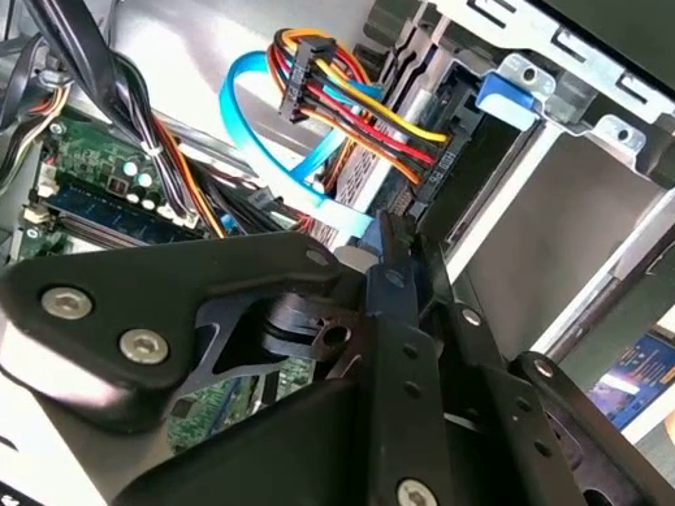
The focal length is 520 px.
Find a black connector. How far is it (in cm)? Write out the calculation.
Position in the image: (311, 50)
Opposite edges: (293, 123), (320, 37)
Apparent size = √((320 − 293)² + (123 − 37)²) = 90 px
Physical size ≈ 2.5 cm
Distance from the camera = focal length × physical size / apparent size = 520 × 2.5 / 90 = 14.4 cm
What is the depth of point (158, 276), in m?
0.085
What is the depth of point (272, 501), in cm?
6.4
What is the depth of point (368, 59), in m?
0.259
